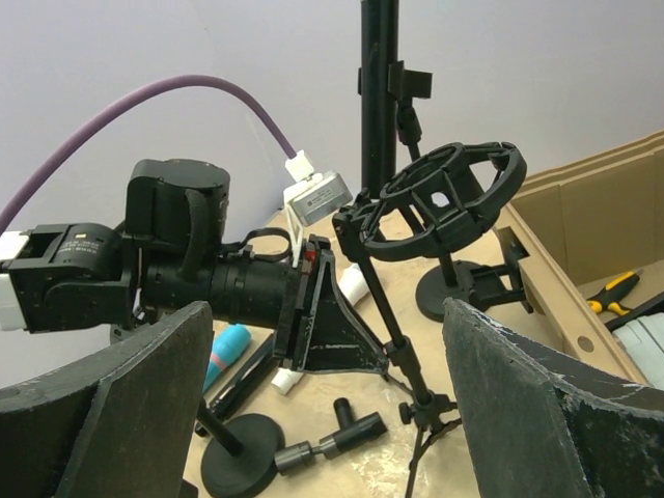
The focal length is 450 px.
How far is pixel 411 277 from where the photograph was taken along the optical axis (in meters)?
0.691

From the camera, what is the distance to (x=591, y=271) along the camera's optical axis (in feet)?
1.752

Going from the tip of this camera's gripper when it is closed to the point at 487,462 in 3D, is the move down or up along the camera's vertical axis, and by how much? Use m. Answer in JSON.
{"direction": "down", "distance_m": 0.022}

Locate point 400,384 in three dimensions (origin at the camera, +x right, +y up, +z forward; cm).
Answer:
(8.4, -16.6, 54.9)

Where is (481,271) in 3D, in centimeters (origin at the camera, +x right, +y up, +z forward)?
(15.1, -2.3, 45.4)

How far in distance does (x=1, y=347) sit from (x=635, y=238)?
0.913 metres

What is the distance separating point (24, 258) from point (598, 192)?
1.735ft

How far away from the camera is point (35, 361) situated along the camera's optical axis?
2.448 ft

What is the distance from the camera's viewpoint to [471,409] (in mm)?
116

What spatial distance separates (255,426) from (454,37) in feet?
1.884

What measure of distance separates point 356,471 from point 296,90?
0.671 meters

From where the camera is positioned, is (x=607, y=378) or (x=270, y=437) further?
(x=270, y=437)

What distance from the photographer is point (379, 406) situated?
0.536m

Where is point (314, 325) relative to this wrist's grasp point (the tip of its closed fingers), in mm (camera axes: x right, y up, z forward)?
(-11, -32, 208)

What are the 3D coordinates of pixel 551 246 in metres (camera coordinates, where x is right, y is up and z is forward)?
(0.250, 0.003, 0.512)

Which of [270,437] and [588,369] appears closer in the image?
[588,369]

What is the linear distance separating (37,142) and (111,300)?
52.9cm

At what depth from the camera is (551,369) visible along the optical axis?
0.086 meters

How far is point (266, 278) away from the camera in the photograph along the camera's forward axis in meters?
0.352

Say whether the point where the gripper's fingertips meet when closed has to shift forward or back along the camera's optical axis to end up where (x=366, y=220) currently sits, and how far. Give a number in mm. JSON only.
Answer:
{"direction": "forward", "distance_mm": 140}

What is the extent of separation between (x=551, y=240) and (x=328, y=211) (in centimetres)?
30.2

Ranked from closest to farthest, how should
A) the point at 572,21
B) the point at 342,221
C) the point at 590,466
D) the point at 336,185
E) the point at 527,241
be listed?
the point at 590,466
the point at 342,221
the point at 336,185
the point at 527,241
the point at 572,21

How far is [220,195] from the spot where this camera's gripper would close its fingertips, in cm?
20.8

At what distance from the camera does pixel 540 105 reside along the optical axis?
0.600m

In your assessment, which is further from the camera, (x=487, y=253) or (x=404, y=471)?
(x=487, y=253)

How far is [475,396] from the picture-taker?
11.4 cm

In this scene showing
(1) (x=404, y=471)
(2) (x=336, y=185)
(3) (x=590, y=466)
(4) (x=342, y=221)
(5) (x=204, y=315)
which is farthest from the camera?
(1) (x=404, y=471)
